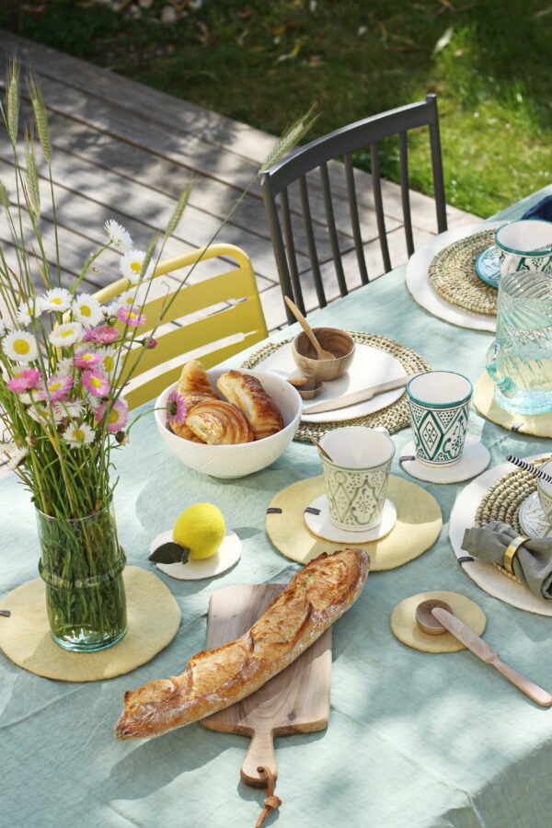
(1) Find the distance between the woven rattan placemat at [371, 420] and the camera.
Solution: 220.2 centimetres
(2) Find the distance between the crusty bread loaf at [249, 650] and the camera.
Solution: 181.1 centimetres
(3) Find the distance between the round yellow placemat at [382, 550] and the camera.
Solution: 198.1 centimetres
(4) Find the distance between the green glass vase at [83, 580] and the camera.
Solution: 181.9 centimetres
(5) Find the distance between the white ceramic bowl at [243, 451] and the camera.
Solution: 206.8 centimetres
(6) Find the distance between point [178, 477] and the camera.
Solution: 213.7 centimetres
